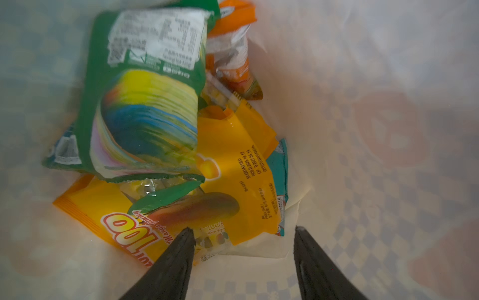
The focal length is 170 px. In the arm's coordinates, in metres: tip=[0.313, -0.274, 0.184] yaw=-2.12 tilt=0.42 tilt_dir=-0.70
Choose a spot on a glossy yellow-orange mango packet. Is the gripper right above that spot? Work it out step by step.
Glossy yellow-orange mango packet: at (233, 166)
Where the gripper would land: (237, 193)
Gap right in the image ≈ -0.003 m
Gap up in the image ≈ 0.028 m
Image right, in the arm's axes = (cos(yaw), sin(yaw)) = (cos(-2.12), sin(-2.12)) = (-0.522, -0.853)
Image up, in the arm's axes = (-sin(yaw), cos(yaw)) = (0.853, -0.522)
Move = gap right × image right + gap up × image up = -0.003 × (-0.522, -0.853) + 0.028 × (0.853, -0.522) = (0.025, -0.012) m
New position = tip + move = (0.313, -0.274) + (0.025, -0.012) = (0.338, -0.286) m
Distance to move = √(0.025² + (-0.012)²) = 0.028 m
Lined up (within 0.02 m)? 0.028 ≥ 0.02, so no
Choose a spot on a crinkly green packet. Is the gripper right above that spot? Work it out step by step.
Crinkly green packet: at (145, 103)
Where the gripper would land: (237, 193)
Gap right in the image ≈ -0.057 m
Gap up in the image ≈ 0.073 m
Image right, in the arm's axes = (cos(yaw), sin(yaw)) = (cos(-2.12), sin(-2.12)) = (-0.522, -0.853)
Image up, in the arm's axes = (-sin(yaw), cos(yaw)) = (0.853, -0.522)
Move = gap right × image right + gap up × image up = -0.057 × (-0.522, -0.853) + 0.073 × (0.853, -0.522) = (0.092, 0.011) m
New position = tip + move = (0.313, -0.274) + (0.092, 0.011) = (0.405, -0.263) m
Distance to move = √(0.092² + 0.011²) = 0.093 m
Lined up (within 0.02 m)? 0.093 ≥ 0.02, so no
